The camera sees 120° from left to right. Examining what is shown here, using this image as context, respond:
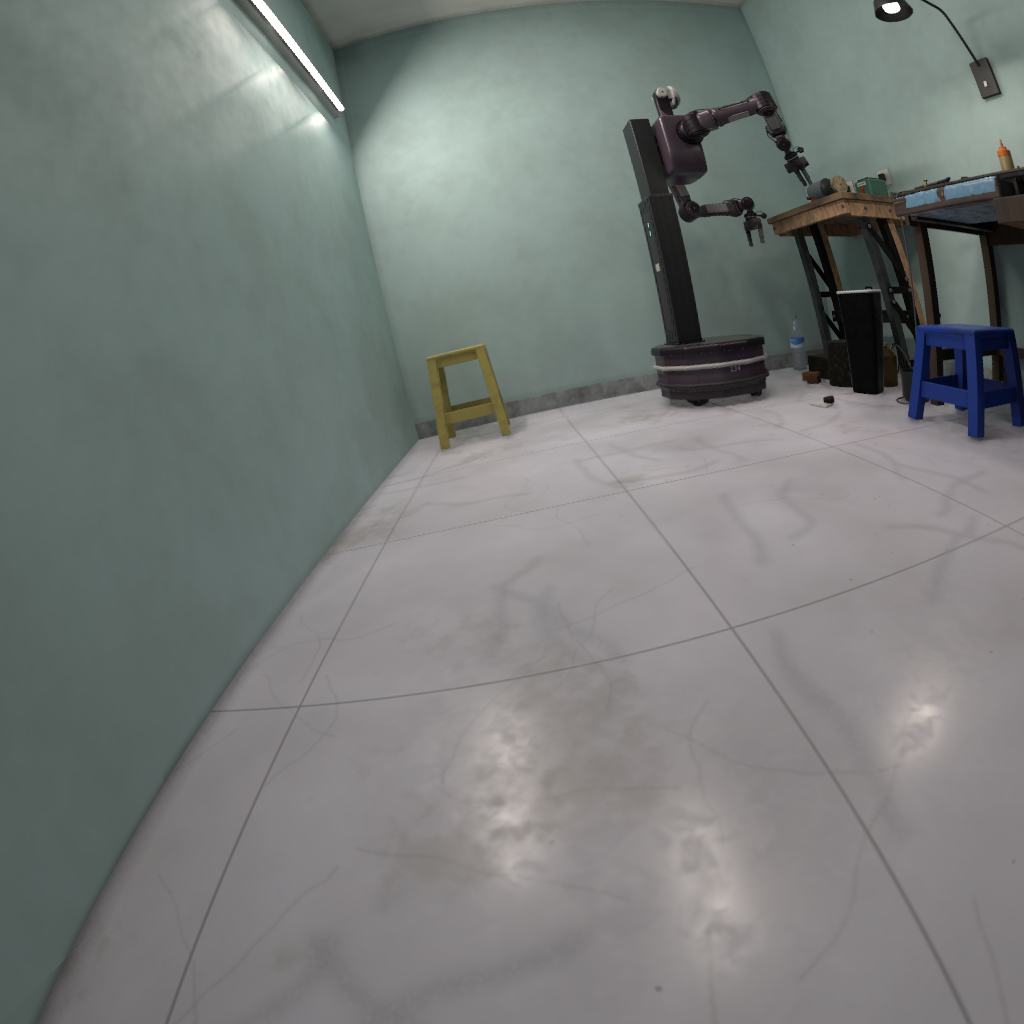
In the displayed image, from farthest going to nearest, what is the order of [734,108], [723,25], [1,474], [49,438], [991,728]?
[723,25] > [734,108] > [49,438] > [1,474] > [991,728]

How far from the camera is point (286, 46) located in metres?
1.10

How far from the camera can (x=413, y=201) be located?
2.19m

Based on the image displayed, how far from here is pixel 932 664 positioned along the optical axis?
1.276ft

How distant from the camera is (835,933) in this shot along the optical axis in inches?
7.78

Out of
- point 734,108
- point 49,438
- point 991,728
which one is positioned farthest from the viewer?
point 734,108

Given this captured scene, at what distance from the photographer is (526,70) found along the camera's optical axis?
1.92m

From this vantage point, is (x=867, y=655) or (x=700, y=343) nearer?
(x=867, y=655)

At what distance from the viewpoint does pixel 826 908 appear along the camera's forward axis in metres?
0.22

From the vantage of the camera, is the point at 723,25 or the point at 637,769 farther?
the point at 723,25

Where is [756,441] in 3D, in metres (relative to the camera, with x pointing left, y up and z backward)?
(-0.711, 0.205, -1.289)

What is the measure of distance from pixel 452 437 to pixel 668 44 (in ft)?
8.96

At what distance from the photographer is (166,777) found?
0.48 meters

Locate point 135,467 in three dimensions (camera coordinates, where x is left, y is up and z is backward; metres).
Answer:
(0.554, 0.066, -0.568)

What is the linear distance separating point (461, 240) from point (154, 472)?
2.16 meters

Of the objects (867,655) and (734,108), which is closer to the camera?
(867,655)

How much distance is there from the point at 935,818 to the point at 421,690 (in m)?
0.60

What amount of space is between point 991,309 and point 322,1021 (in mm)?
2514

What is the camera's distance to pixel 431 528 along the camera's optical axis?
1.20m

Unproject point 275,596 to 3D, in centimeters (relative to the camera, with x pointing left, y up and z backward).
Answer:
(48.4, -17.3, -90.9)

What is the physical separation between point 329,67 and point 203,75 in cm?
171.1

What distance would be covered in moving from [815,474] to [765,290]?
198.2 cm

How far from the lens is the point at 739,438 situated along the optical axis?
4.436 ft
